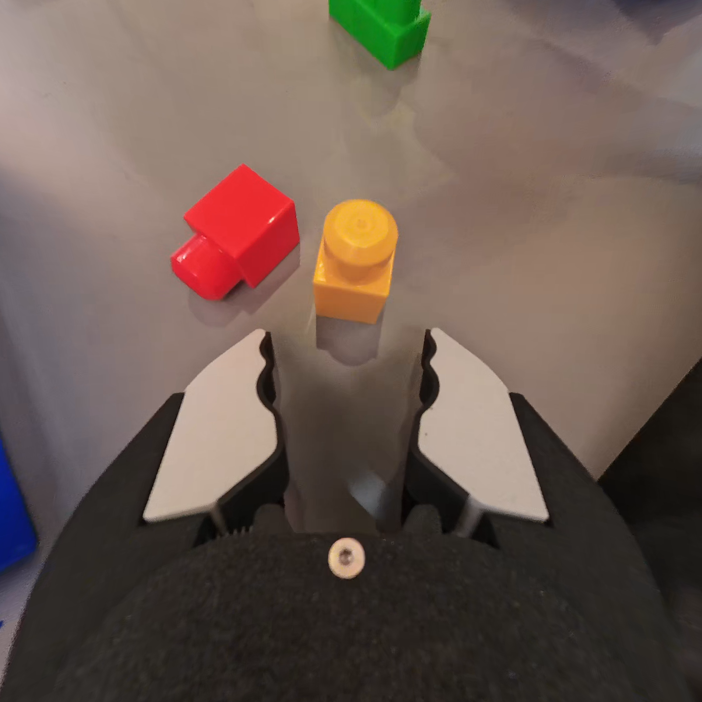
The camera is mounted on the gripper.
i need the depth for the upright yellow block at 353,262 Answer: 105mm
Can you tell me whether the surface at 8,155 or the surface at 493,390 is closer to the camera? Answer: the surface at 493,390
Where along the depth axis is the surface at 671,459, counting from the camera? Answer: 146mm
